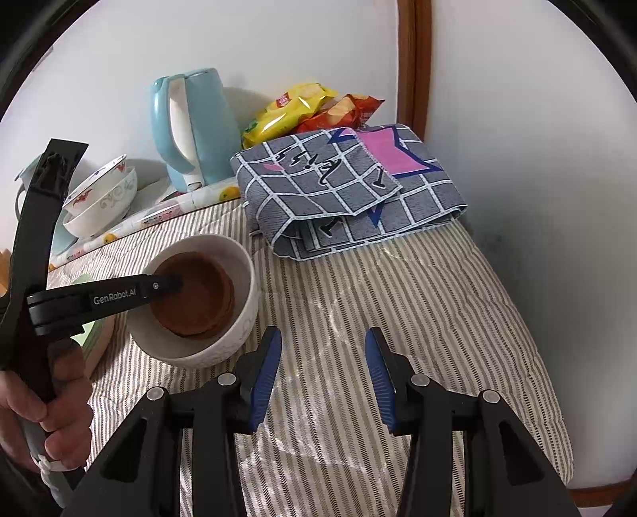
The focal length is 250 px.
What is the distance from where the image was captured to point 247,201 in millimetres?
281

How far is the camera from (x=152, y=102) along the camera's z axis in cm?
20.0

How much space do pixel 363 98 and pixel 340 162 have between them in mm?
147

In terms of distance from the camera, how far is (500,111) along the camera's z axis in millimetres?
236

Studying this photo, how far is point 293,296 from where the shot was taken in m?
0.231

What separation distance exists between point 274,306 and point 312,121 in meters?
0.291

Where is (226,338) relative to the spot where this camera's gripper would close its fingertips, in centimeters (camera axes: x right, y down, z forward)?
(-6.5, 0.8, 1.9)

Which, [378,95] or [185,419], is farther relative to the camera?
[378,95]

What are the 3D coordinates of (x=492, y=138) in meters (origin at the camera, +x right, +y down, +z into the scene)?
(0.267, -0.211, 0.277)

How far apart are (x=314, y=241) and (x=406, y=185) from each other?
0.453 feet

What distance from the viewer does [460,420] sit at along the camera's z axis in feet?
0.201

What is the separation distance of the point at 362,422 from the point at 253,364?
0.395 ft

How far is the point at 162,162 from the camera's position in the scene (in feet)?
1.361

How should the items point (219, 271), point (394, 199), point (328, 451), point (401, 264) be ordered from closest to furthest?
1. point (328, 451)
2. point (219, 271)
3. point (401, 264)
4. point (394, 199)

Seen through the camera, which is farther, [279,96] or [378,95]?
[378,95]

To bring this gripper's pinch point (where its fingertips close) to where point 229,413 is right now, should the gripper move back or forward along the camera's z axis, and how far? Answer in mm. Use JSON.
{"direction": "back", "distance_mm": 65}

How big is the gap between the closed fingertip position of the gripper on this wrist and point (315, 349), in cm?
7.5

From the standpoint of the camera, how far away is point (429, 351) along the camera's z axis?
190 millimetres

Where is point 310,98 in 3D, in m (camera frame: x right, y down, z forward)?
(-0.021, -0.277, 0.322)

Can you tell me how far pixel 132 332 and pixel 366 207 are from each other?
259 mm

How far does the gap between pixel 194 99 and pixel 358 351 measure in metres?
0.382

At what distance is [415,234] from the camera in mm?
274

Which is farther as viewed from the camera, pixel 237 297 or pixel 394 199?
pixel 394 199

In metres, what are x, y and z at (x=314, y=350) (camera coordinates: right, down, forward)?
(-0.008, 0.066, 0.197)

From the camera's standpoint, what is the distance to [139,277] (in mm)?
121

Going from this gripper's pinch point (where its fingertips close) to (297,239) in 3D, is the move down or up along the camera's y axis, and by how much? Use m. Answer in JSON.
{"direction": "up", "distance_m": 0.071}

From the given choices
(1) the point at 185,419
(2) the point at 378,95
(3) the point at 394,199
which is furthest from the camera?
(2) the point at 378,95
